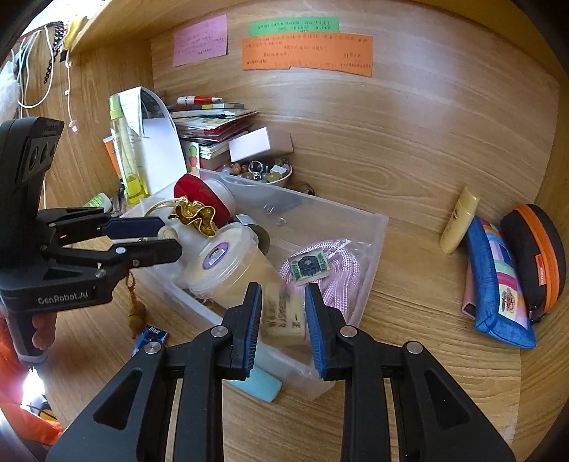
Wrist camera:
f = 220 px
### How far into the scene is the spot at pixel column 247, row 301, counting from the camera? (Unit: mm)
I'd say 98mm.

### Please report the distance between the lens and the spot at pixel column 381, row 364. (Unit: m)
Estimated at 0.062m.

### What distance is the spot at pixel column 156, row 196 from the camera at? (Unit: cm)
It's roughly 23.9cm from the lens.

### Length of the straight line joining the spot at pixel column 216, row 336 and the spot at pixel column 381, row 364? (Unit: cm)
Around 6.1cm, point to point.

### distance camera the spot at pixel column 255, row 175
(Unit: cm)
Maybe 30.0cm.

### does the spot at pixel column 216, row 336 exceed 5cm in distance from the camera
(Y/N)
Y

